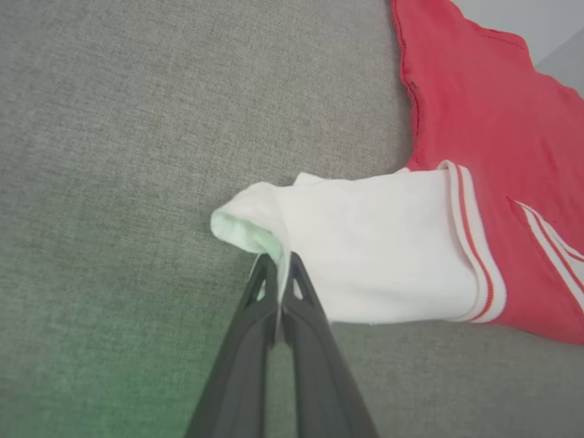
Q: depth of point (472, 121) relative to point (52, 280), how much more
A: 105 mm.
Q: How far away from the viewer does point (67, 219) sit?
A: 101 mm.
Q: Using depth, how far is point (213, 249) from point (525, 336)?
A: 179 mm.
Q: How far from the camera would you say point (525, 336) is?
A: 168 mm.
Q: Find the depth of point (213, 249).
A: 117 mm.
